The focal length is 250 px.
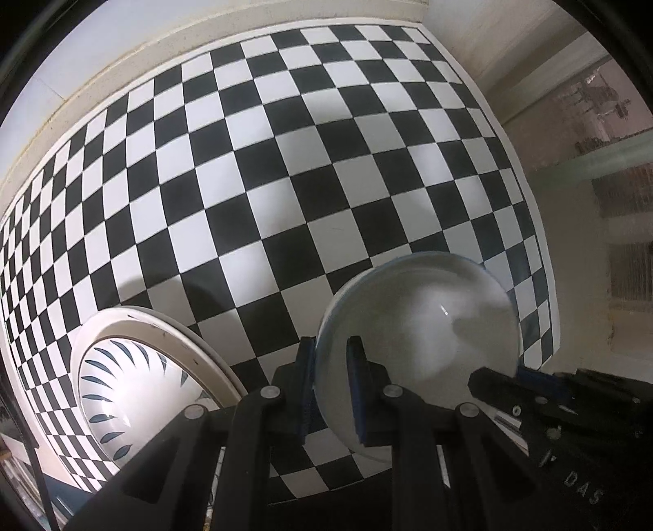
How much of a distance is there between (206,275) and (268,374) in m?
0.087

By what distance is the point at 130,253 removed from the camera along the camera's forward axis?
16.1cm

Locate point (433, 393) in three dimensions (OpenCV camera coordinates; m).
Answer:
(0.070, 0.076, 0.140)

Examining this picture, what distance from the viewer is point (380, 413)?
6.9 cm

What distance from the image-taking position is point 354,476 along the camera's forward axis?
18.1 centimetres

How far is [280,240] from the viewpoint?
0.577 feet

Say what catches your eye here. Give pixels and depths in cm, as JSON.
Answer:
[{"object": "checkered bench", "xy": [285, 163], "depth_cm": 17.5}]

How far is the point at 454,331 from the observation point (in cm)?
14.4

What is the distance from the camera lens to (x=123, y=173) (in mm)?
157

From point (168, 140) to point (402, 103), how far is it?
0.215m

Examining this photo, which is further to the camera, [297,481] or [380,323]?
[297,481]

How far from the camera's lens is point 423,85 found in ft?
0.619

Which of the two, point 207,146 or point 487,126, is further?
point 487,126

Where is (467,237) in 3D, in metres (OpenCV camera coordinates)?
(0.123, -0.034, 0.192)

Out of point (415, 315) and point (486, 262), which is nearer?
point (415, 315)

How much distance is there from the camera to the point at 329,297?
0.180 meters

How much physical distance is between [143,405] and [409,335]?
228mm

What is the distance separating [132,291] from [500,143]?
1.287ft
